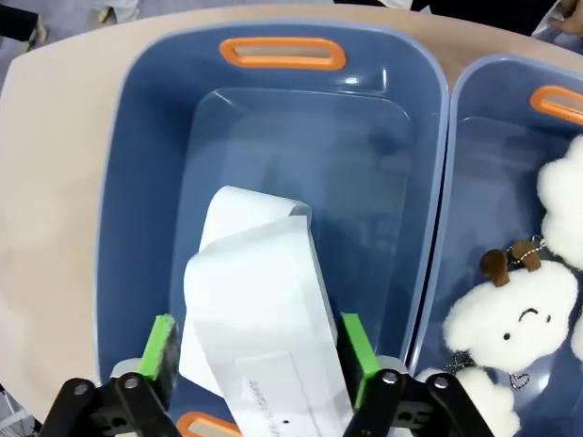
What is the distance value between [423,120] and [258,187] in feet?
0.429

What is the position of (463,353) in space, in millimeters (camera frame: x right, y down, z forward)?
(125, 98, 213)

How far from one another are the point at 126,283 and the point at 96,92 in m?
0.234

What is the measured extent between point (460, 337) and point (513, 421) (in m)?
0.093

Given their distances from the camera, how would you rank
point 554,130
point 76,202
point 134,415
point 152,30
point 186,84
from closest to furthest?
point 134,415 < point 554,130 < point 186,84 < point 152,30 < point 76,202

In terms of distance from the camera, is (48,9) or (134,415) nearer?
(134,415)

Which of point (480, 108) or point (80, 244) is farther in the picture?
point (80, 244)

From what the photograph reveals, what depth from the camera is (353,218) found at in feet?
0.781

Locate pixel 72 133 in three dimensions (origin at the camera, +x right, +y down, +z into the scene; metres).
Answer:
(-0.257, -0.101, 0.337)

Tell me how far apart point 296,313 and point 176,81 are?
199 millimetres

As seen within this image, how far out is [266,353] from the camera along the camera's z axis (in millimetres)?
109

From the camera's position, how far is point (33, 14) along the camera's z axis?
148.3 cm

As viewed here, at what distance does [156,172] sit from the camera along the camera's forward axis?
0.803 ft

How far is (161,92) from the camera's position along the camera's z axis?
0.227 m

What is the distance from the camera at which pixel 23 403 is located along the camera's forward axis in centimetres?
42.8

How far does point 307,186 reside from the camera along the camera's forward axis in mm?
248

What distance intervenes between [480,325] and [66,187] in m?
0.427

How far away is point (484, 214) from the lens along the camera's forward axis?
211 millimetres

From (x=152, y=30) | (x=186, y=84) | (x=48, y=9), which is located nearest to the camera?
(x=186, y=84)

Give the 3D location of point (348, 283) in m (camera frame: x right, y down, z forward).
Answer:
(0.041, 0.046, 0.238)

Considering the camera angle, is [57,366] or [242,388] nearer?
[242,388]

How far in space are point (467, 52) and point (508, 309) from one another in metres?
0.189

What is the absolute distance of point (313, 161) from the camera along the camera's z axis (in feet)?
0.807
